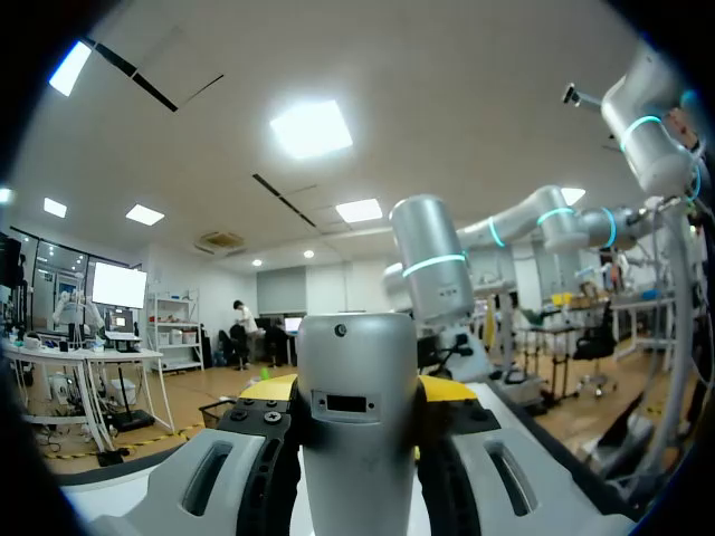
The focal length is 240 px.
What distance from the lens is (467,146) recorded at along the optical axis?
211.4 centimetres

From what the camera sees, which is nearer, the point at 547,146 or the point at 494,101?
the point at 494,101

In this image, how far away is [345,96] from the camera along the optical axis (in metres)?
1.497

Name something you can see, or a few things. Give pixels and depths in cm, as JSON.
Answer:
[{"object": "probe", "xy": [358, 424], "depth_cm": 7.1}]

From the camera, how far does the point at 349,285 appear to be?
17.161 feet

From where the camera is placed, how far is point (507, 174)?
253.8cm

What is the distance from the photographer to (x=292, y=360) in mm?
4930

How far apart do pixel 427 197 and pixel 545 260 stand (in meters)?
5.321

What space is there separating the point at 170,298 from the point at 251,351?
2194 millimetres

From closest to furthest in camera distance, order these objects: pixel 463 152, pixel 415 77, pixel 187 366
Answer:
pixel 415 77
pixel 463 152
pixel 187 366

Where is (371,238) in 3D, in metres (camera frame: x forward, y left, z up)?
(4.546, -0.161, 0.733)

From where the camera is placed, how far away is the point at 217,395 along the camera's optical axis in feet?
8.120

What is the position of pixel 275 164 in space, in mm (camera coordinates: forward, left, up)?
(2249, 954, 1215)

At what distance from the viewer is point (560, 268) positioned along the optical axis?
3499 millimetres

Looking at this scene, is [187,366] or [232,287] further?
[232,287]

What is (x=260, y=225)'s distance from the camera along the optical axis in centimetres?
361.1

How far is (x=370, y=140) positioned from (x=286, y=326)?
4335 mm

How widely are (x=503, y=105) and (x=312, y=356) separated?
2.459 m
